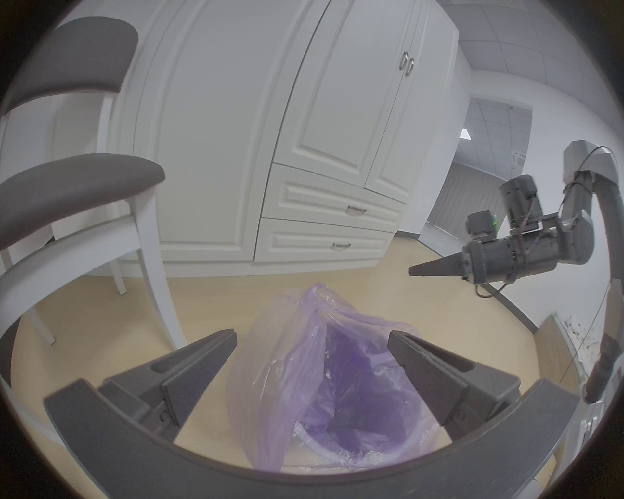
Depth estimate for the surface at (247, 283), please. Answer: 62.9 cm
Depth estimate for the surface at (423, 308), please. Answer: 80.8 cm
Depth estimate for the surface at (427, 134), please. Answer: 64.7 cm
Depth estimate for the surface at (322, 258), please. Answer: 78.3 cm
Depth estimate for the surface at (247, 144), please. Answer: 40.5 cm
